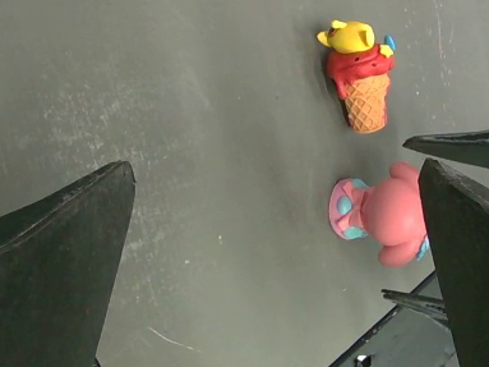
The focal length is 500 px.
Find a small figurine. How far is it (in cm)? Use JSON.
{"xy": [359, 64], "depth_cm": 28.6}
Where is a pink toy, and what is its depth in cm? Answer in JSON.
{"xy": [384, 211], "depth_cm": 27.8}
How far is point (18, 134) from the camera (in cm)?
18.8
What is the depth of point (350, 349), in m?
0.309
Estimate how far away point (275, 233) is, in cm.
27.3
